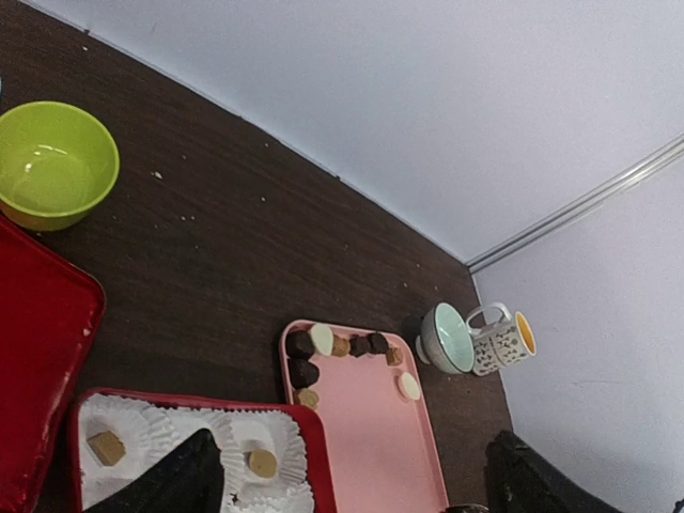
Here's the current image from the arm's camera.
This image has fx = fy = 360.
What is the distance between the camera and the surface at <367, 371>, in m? 0.419 m.
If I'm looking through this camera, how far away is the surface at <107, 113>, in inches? 11.8 in.
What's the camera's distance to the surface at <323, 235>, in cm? 48.9 cm.
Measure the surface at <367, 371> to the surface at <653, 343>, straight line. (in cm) 62.8 cm.
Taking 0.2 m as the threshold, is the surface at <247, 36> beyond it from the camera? Yes.
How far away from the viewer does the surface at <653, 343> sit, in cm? 55.7 cm.
